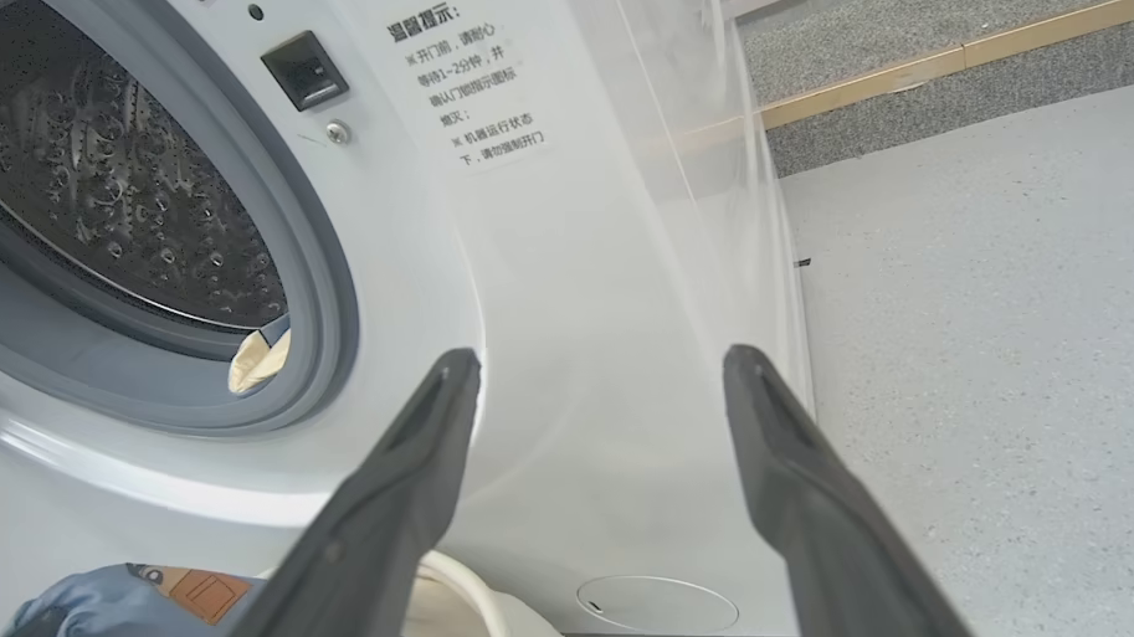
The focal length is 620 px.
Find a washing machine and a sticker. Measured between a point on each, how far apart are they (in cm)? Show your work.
Washing machine: pixel (309, 77), depth ≈ 20.6 cm
Sticker: pixel (458, 52), depth ≈ 17.3 cm
Offset in the image plane ≈ 5.8 cm
Depth offset = 20.6 - 17.3 = 3.3 cm
Straight-line distance = sqrt(offset in the image plane^2 + depth offset^2) = sqrt(5.8^2 + 3.3^2) = 6.7 cm
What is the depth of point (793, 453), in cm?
8.1
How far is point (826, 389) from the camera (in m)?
0.59
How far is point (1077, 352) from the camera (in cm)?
53.2
